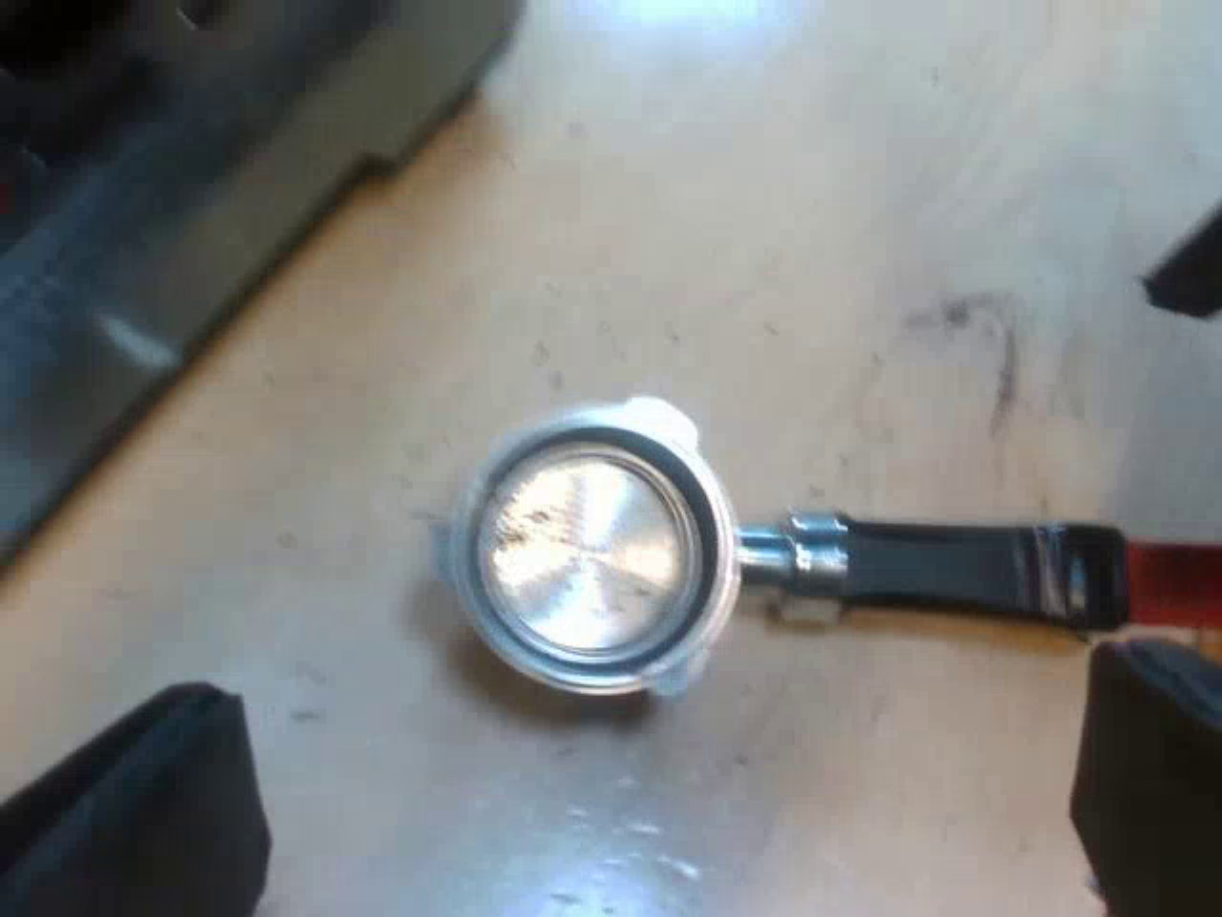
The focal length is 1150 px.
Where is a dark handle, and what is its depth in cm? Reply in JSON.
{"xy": [946, 568], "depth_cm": 27.5}
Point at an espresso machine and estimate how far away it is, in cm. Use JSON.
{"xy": [172, 209], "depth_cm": 24.9}
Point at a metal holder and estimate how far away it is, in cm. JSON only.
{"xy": [602, 551], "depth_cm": 26.6}
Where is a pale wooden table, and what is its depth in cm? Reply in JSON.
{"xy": [764, 230], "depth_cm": 34.0}
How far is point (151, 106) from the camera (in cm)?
25.4
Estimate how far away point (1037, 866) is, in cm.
26.7
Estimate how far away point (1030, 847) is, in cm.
26.9
